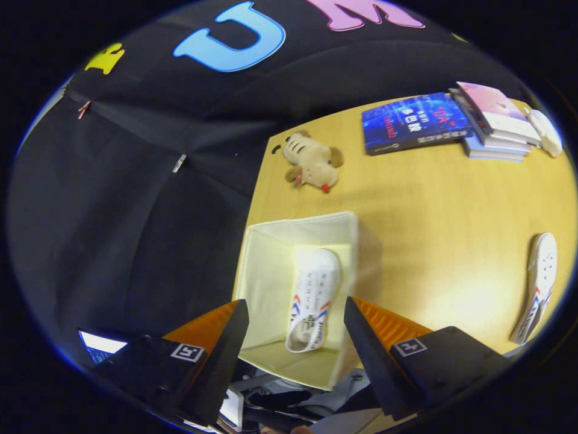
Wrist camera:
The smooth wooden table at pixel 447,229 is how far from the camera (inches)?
10.7 inches
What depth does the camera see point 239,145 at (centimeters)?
93.7 centimeters
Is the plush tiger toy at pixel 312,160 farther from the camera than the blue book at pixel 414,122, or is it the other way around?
The plush tiger toy
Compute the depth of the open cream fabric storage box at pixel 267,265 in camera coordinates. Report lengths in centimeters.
37.9 centimeters
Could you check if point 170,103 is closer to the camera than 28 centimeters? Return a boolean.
False
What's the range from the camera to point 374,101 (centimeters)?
55.2 centimeters
